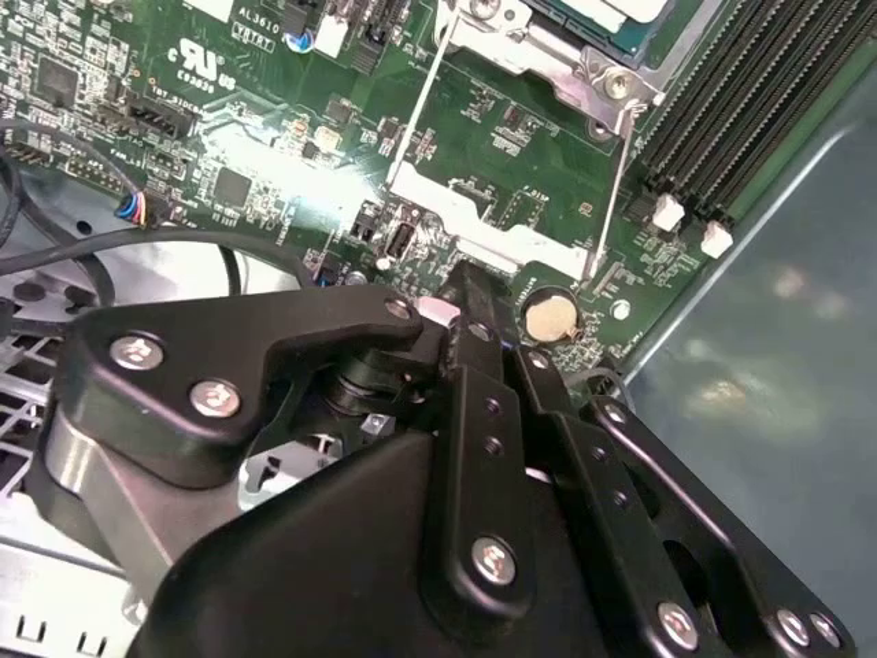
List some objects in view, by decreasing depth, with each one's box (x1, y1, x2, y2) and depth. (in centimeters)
black cable: [565, 366, 636, 413], 22.0 cm
black cable: [218, 245, 243, 296], 20.1 cm
black cable: [10, 318, 69, 339], 20.0 cm
black cable: [0, 148, 115, 306], 18.7 cm
black cable: [0, 228, 315, 287], 18.6 cm
black cable: [0, 118, 140, 195], 17.4 cm
green motherboard: [0, 0, 770, 373], 17.3 cm
black memory slot: [641, 0, 777, 171], 16.8 cm
black memory slot: [666, 0, 826, 193], 16.7 cm
black memory slot: [715, 1, 877, 207], 16.7 cm
black memory slot: [685, 0, 859, 197], 16.2 cm

